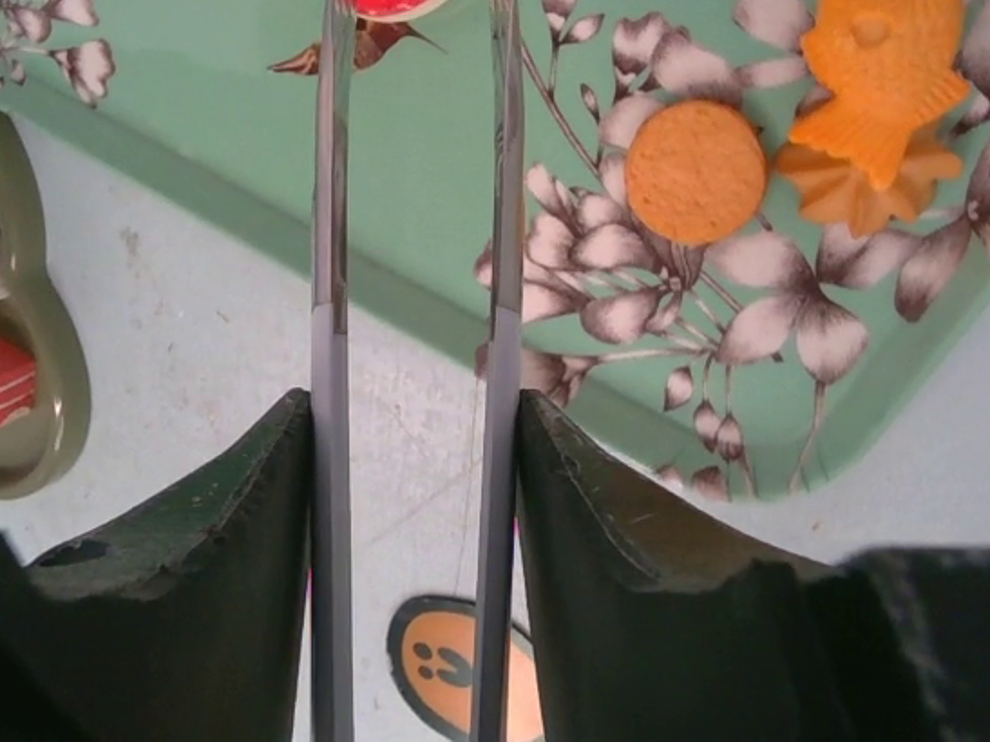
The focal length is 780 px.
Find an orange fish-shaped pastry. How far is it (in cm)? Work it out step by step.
Pixel: (882, 40)
Edges: (816, 19), (962, 99)
Size in pixels = √((962 - 816)² + (99 - 19)²) = 166 px
True size ≈ 4.1 cm
Distance = focal length · true size / size in pixels = 780 · 4.1 / 166 = 19.3 cm
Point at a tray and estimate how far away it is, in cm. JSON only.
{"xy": [120, 44], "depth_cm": 31.6}
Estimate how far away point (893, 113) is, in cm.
19.7
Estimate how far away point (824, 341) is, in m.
0.244
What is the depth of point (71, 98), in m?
0.336
